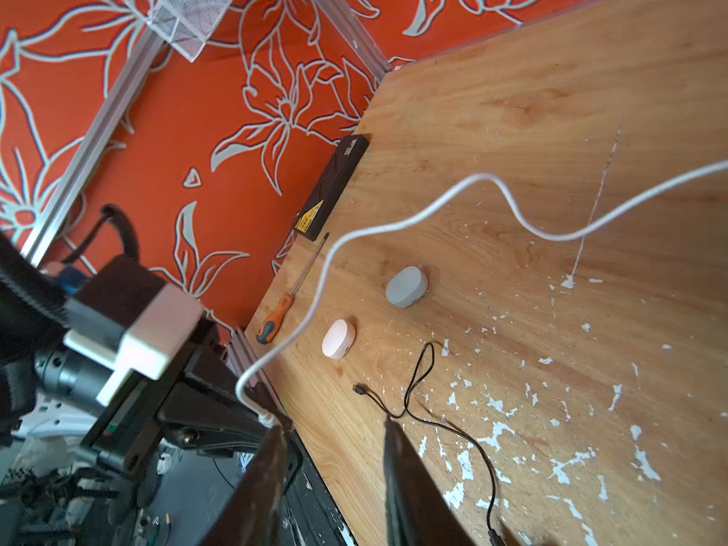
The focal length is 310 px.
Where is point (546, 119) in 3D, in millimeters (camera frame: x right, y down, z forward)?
(235, -188, 421)

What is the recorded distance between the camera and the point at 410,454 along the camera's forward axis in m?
0.082

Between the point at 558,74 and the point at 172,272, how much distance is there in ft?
2.506

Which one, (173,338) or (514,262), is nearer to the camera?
(173,338)

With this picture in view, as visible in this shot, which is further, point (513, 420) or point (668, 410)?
point (513, 420)

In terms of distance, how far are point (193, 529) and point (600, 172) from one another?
2.688 feet

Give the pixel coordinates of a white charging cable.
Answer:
(405, 227)

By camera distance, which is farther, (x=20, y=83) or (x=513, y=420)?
(x=20, y=83)

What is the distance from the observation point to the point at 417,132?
1.949 feet

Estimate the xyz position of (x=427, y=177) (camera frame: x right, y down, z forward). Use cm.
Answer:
(10.4, -15.2, 52.6)

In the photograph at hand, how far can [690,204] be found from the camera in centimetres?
29.2

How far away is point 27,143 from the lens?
0.454 meters

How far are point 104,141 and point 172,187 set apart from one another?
130 mm

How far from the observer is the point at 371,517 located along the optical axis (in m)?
0.356

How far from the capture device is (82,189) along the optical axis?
19.95 inches

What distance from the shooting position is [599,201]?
0.339 m

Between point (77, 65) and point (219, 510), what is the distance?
2.494ft

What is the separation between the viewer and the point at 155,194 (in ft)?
1.925

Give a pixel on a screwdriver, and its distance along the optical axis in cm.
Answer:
(281, 307), 63.4 cm
